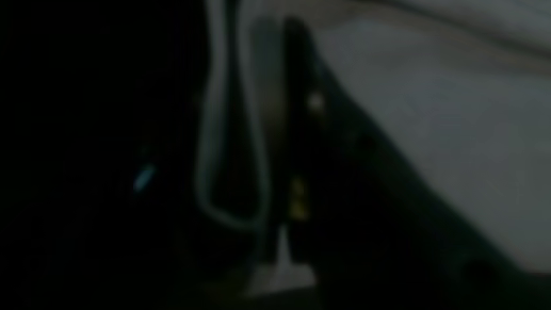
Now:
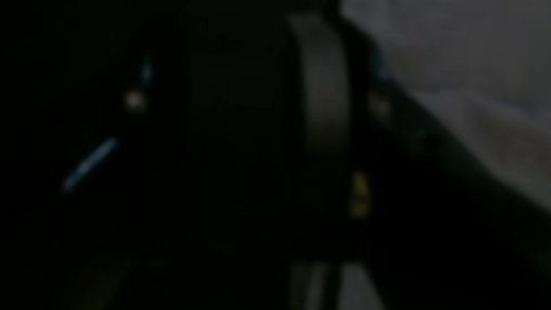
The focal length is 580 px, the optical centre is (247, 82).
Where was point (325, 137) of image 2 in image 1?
moved
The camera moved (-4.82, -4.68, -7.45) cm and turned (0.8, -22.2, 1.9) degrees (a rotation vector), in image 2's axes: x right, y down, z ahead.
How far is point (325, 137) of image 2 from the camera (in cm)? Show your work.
Same point in image 1: it moved, so can't triangulate
Depth ≈ 8.4 cm
